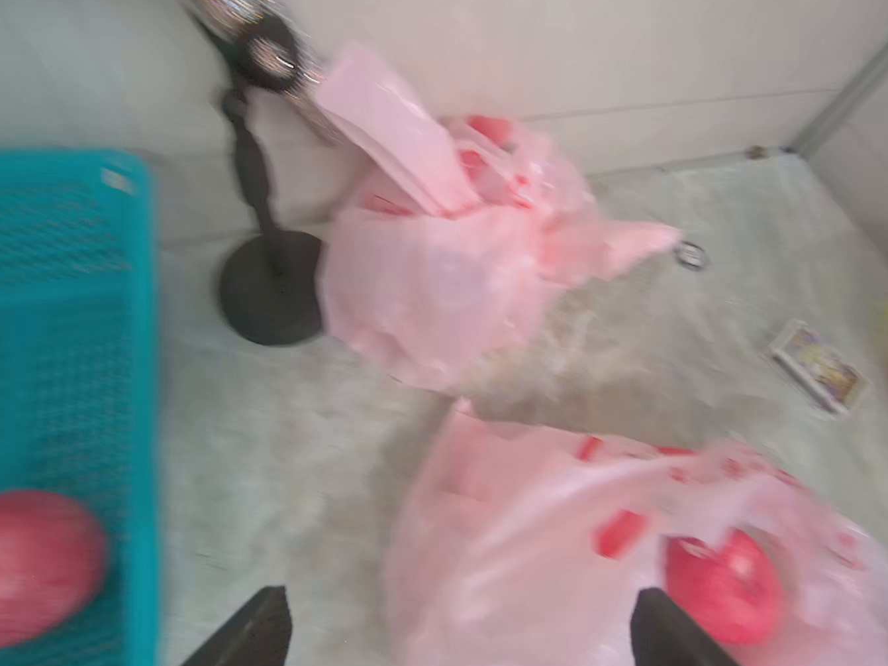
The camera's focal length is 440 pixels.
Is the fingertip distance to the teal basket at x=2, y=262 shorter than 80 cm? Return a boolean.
true
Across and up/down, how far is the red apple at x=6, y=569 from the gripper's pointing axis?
23.9 cm left, then 11.3 cm down
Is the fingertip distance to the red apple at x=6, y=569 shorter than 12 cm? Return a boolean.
false
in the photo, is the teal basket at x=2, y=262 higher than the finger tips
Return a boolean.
true
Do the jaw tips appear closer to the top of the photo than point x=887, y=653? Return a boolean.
true
